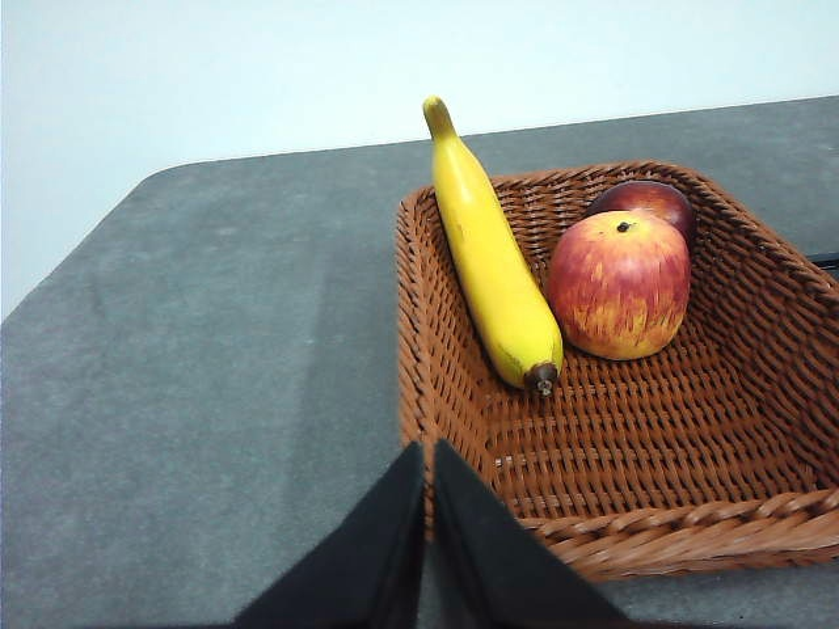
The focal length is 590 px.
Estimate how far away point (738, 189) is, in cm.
50.4
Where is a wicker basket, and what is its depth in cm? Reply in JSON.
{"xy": [688, 457], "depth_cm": 25.7}
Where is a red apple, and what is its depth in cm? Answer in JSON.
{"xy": [619, 274], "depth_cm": 28.0}
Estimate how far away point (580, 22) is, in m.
0.643
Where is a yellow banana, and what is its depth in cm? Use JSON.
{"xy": [514, 320], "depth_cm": 28.2}
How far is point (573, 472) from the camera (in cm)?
25.7
